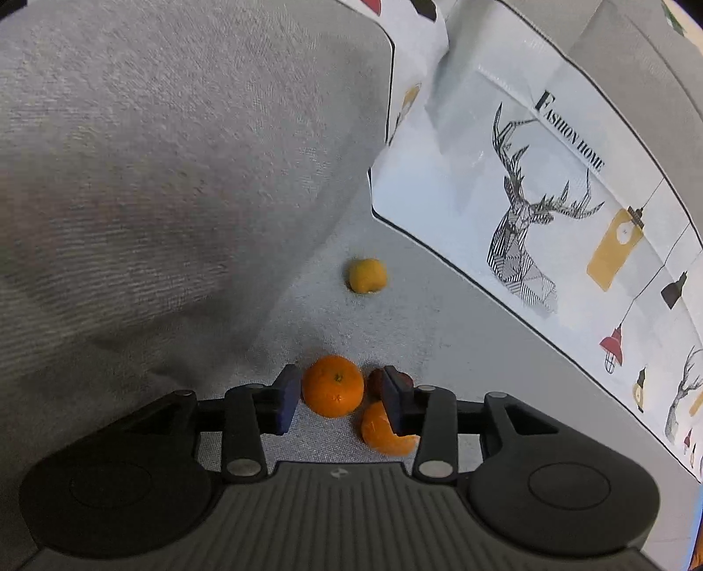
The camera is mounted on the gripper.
required jaw opening for the small yellow fruit: 0.029 meters.
closest between the grey cushion and the deer-print cover: The grey cushion.
camera depth of the grey sofa seat: 0.268 meters.
nearest to cam (the small yellow fruit|the whole orange): The whole orange.
